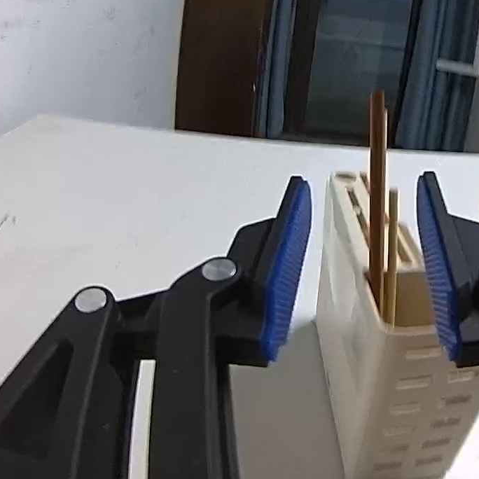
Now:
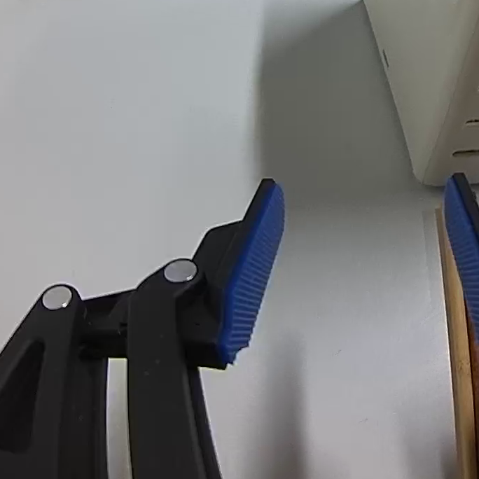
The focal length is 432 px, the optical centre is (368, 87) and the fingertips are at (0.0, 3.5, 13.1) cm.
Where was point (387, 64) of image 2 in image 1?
[330, 384]
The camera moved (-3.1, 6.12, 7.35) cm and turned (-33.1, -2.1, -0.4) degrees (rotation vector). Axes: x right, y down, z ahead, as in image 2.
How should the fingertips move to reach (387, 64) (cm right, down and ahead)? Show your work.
Match in image 1: (330, 384)
Lens distortion: too large to triangulate
Estimated depth ≈ 27.9 cm
Right of the camera = (x - centre x) * depth / focal length = (387 - 368) * 27.9 / 432 = 1.2 cm
Down from the camera = (y - centre y) * depth / focal length = (64 - 87) * 27.9 / 432 = -1.5 cm
From the fingertips = (right, down, depth) - fingertips = (1.2, -1.5, 27.9) - (0.0, 3.5, 13.1) = (1.2, -5.0, 14.8) cm
Is that point where the fingertips would close? no
